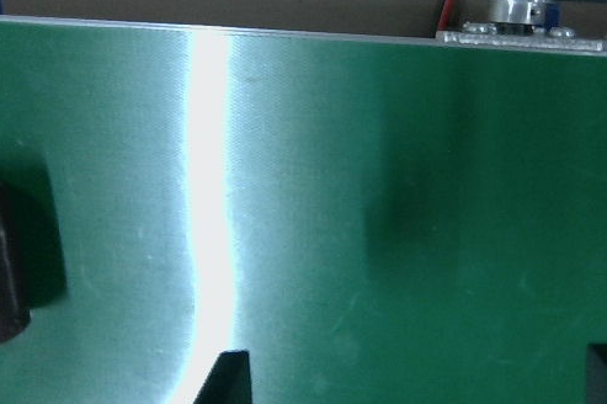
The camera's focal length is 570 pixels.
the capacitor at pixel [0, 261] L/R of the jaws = left
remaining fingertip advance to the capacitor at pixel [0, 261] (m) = 0.03
